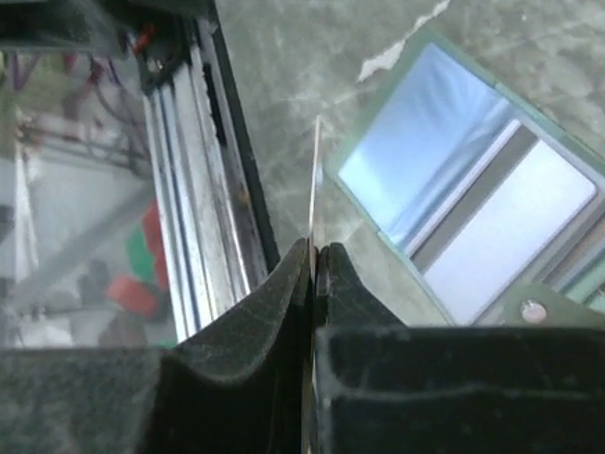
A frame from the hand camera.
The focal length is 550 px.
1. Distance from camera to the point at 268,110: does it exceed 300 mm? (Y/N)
Y
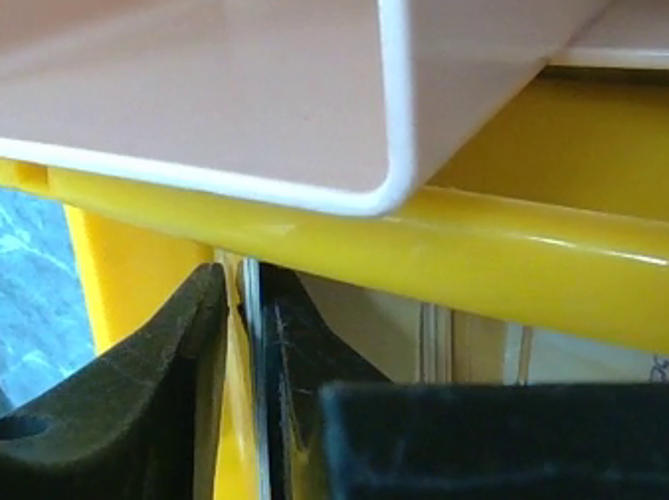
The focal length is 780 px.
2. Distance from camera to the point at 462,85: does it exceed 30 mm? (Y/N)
Y
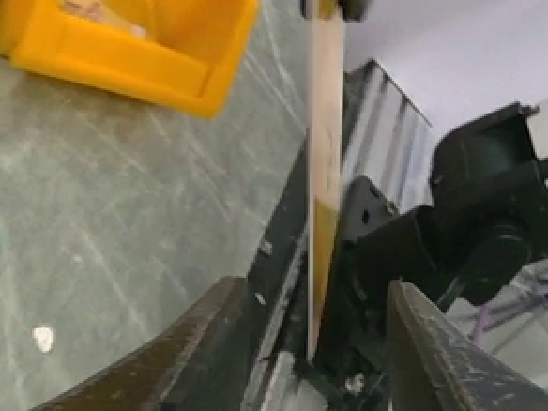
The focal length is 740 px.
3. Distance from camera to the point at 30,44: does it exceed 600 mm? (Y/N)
N
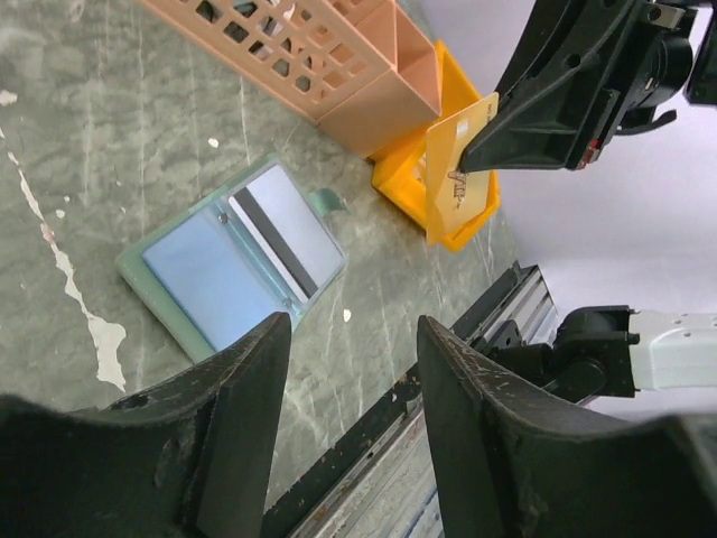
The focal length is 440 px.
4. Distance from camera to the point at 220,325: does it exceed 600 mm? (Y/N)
N
